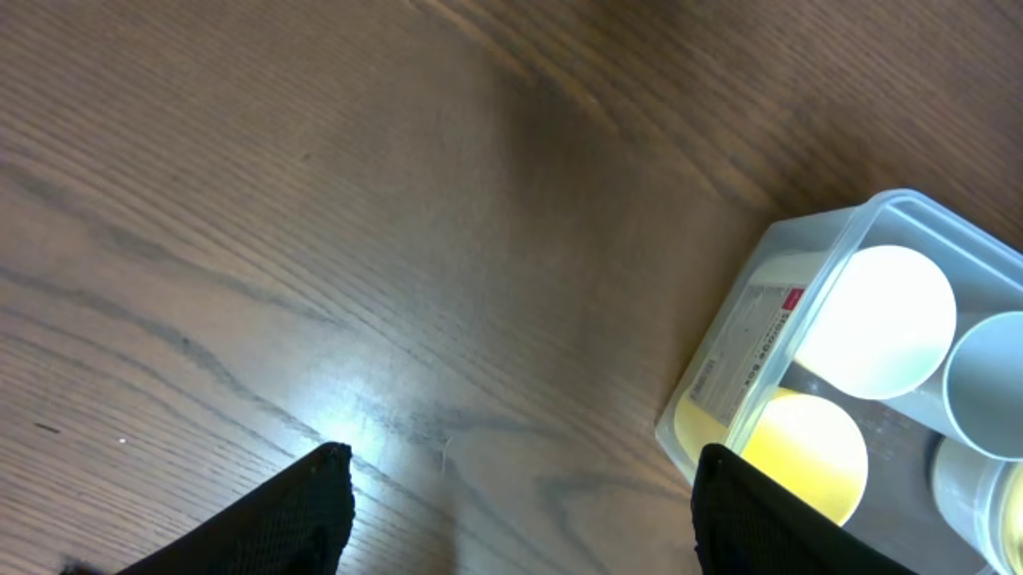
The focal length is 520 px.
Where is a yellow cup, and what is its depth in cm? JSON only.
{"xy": [804, 449], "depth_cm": 25.5}
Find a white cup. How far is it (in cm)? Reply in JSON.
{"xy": [967, 401], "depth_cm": 26.7}
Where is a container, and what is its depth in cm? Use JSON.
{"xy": [755, 336], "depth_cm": 27.0}
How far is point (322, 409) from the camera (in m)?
0.310
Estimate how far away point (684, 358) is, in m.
0.332
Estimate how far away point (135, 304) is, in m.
0.293
